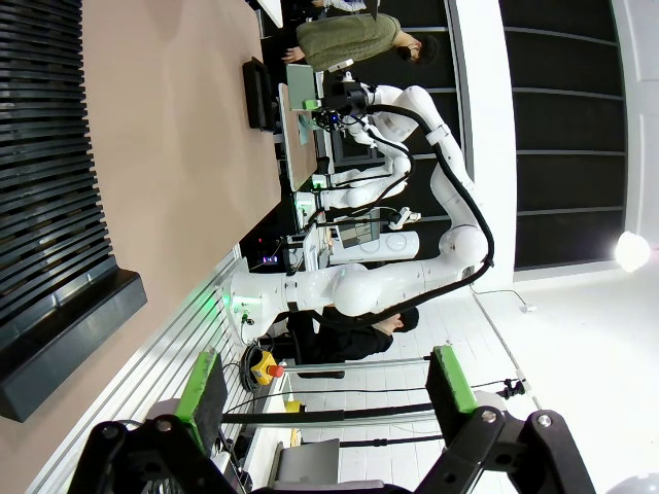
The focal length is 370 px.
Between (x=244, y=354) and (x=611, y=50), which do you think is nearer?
(x=244, y=354)

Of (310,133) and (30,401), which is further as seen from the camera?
(310,133)

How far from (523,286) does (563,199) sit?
56.00 inches

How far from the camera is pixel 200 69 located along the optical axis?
55.7cm

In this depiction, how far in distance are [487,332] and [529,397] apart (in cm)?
114.8

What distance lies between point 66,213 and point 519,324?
460.2 centimetres

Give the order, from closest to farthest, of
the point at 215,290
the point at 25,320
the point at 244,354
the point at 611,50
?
the point at 25,320 < the point at 215,290 < the point at 244,354 < the point at 611,50

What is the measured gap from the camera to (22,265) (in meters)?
0.190

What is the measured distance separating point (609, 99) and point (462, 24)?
8.296 feet

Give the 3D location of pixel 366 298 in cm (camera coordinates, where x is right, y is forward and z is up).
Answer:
(9.6, 95.5, -11.9)

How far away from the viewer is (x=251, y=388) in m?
1.067

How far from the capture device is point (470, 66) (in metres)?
4.056

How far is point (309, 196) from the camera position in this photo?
7.116ft

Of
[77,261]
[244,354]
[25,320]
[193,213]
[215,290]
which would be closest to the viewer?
[25,320]

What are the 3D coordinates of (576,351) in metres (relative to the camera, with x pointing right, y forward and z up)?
(2.683, 3.330, -1.071)

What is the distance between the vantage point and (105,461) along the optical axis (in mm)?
74

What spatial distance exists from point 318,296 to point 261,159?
1.305 feet

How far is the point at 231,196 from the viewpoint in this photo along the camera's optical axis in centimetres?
69.6

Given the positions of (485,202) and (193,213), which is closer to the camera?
(193,213)

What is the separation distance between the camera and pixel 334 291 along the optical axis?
39.15 inches

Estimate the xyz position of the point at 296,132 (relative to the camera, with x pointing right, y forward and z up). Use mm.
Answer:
(-193, 2117, 710)

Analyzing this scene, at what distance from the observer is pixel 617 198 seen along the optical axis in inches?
178.67

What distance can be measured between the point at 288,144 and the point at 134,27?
1608 millimetres
